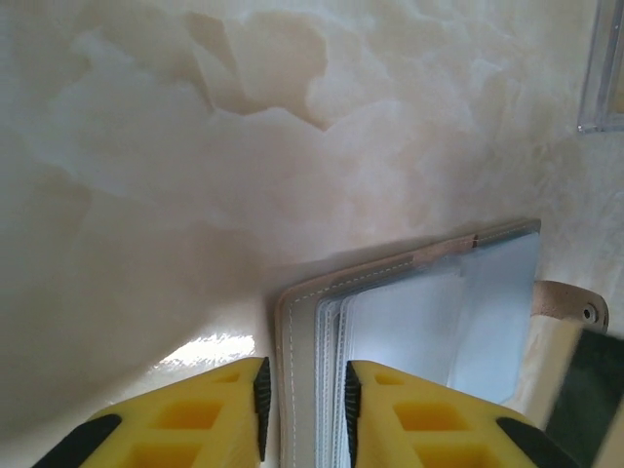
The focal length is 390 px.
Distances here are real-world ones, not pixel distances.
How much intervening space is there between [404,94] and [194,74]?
0.235 feet

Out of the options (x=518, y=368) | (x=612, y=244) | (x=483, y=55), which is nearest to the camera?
(x=483, y=55)

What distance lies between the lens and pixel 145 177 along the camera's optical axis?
87 millimetres

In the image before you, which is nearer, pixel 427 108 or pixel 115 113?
pixel 115 113

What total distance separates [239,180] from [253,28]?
1.48 inches

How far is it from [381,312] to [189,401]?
73mm

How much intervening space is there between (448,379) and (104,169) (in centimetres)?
15.4

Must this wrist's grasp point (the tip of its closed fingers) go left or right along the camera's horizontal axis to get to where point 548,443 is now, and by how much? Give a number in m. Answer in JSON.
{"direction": "right", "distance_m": 0.036}

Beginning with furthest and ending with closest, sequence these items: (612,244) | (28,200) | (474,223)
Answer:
1. (612,244)
2. (474,223)
3. (28,200)

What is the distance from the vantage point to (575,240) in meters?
0.24

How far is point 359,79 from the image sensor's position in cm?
11.6

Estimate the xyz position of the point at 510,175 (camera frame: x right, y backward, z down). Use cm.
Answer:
(9.6, -17.8, -2.9)

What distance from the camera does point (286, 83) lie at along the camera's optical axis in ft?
0.34

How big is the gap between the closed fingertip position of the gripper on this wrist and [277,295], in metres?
0.03

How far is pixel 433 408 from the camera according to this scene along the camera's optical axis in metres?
0.07

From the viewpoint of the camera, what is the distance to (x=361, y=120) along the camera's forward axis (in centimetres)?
12.0

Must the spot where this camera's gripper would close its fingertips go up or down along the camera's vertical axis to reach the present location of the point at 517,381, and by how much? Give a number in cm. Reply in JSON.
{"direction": "down", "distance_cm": 4.8}

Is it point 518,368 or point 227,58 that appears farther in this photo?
point 518,368

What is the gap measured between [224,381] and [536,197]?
0.619 ft

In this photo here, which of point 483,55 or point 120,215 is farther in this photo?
point 483,55

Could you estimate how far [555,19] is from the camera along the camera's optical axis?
0.561 ft

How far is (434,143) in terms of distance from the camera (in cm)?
14.2

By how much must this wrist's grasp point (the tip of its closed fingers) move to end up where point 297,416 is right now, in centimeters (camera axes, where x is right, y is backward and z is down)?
(-0.3, -3.0, 2.4)

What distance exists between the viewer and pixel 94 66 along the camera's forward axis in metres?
0.08

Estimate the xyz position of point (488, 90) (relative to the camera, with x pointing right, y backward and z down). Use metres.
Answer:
(0.074, -0.154, -0.060)

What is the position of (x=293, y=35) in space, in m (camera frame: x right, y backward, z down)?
(-0.003, -0.101, -0.053)

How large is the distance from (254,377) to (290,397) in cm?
4.9
